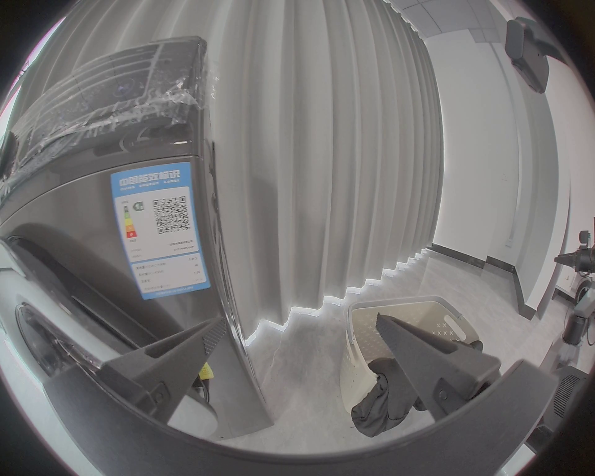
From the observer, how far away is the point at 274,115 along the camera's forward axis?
18.70 inches

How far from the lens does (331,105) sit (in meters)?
0.548

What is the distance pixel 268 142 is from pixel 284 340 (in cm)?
85.9

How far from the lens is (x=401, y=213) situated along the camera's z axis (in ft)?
3.593

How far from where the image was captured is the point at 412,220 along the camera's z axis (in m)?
1.205

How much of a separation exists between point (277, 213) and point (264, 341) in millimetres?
607

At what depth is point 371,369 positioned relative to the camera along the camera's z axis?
0.273 metres

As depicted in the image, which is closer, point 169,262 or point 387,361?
point 169,262

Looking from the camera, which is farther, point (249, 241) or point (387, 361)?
point (249, 241)

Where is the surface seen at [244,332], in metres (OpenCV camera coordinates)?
(-0.239, 0.431, 0.653)

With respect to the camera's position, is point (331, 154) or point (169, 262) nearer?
point (169, 262)

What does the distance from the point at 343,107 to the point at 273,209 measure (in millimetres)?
615

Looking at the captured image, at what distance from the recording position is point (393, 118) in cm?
77.8

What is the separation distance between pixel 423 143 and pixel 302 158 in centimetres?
117.7

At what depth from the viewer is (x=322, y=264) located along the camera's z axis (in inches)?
31.01

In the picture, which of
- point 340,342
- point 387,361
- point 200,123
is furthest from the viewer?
point 340,342

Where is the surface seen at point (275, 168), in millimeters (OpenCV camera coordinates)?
(-77, -244, 534)

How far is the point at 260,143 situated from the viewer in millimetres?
523

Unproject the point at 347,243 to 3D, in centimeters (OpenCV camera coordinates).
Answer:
(26.9, 2.8, 84.1)

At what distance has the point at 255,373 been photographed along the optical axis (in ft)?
1.723

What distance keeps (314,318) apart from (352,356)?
53.5 cm

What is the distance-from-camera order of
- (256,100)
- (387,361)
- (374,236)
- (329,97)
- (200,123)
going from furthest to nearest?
(374,236) > (329,97) > (256,100) > (387,361) > (200,123)

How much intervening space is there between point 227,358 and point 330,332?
71.4 centimetres
